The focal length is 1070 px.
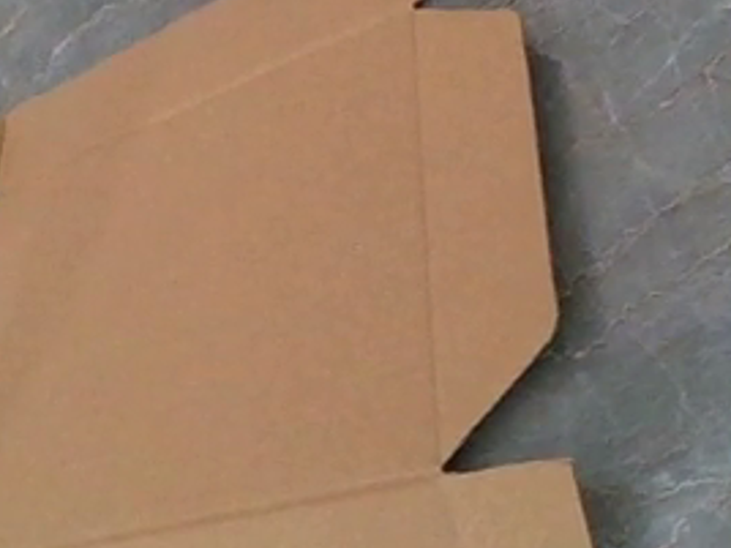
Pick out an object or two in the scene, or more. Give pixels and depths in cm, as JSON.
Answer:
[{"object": "box", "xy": [225, 328], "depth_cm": 32.4}]

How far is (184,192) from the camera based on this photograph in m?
0.353

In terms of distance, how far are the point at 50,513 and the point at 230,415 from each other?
78 mm

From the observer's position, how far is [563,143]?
10.79 inches

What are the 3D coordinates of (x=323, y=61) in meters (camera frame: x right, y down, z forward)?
(-0.013, -0.066, 0.333)

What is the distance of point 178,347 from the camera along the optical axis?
333 mm

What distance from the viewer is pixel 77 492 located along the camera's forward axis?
340mm

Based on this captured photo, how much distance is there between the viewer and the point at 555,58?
284 millimetres

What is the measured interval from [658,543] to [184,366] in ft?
0.518

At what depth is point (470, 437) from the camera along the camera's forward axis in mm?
264

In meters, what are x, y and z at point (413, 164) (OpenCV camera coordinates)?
(0.013, -0.031, 0.299)

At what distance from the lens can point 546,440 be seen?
252 mm

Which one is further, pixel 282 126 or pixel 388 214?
pixel 282 126

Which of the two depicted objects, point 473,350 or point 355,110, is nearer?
point 473,350

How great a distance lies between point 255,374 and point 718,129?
0.477 ft

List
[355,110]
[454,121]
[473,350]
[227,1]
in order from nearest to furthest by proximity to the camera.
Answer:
[473,350]
[454,121]
[355,110]
[227,1]

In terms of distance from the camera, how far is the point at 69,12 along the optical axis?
0.429 metres

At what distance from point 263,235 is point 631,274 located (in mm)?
121
